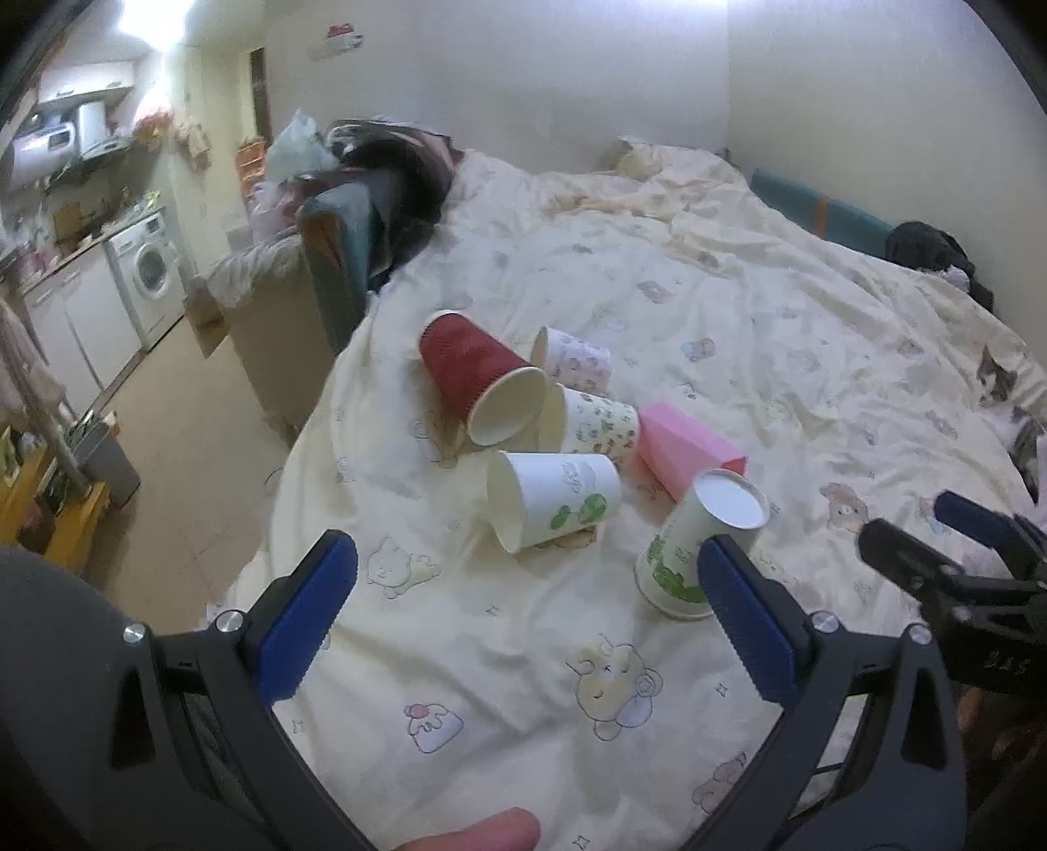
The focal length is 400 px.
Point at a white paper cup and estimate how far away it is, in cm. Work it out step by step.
Position in the image: (543, 497)
Edges: (553, 454), (553, 538)
Apparent size = 538 - 454 = 84 px
Real size: about 5.7 cm
Distance = focal length * real size / apparent size = 400 * 5.7 / 84 = 27.1 cm
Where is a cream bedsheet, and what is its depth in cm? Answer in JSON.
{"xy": [449, 702], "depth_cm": 16.9}
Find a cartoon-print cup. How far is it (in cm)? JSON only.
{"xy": [572, 361], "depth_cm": 38.3}
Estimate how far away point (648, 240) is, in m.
0.867
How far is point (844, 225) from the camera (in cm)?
91.1
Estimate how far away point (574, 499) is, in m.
0.262
